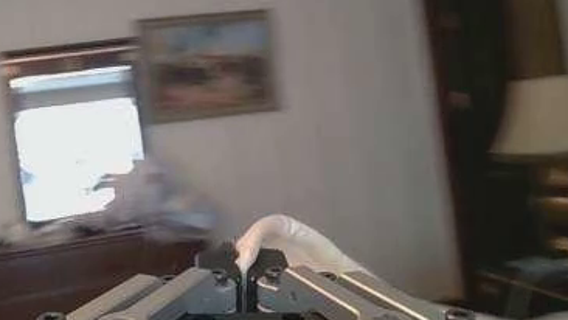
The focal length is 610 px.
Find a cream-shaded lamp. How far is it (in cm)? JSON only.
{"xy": [551, 118], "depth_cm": 235.7}
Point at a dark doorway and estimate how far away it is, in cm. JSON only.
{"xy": [472, 128], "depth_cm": 362.8}
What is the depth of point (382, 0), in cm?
377.0
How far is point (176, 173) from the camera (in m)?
3.50
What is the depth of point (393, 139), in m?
3.73
